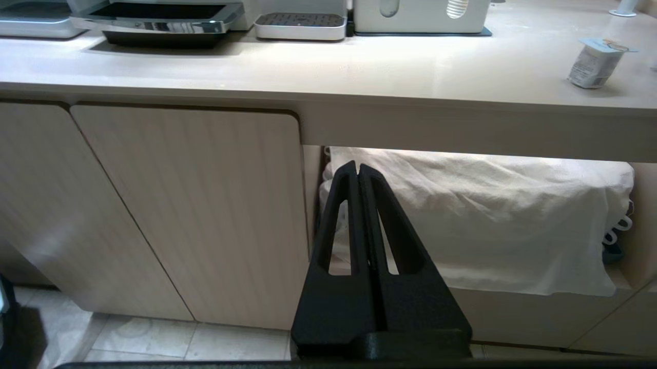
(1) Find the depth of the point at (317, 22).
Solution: Maybe 70.1 centimeters.
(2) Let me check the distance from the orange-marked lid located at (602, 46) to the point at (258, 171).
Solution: Approximately 59.9 centimeters.
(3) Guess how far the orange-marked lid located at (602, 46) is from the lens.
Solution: The camera is 50.9 centimeters from the orange-marked lid located at (602, 46).
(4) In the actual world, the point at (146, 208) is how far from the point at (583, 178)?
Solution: Close to 102.6 centimeters.
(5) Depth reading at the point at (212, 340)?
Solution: It's about 115.1 centimeters away.
